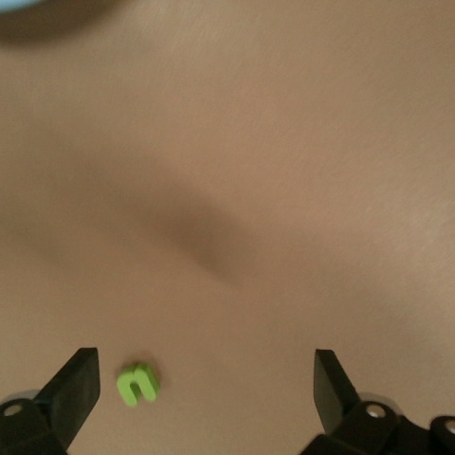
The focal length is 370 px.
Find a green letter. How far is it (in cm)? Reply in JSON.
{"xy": [136, 385], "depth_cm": 24.2}
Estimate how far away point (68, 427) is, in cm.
12.3
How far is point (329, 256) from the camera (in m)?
0.217
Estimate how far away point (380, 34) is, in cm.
18.7
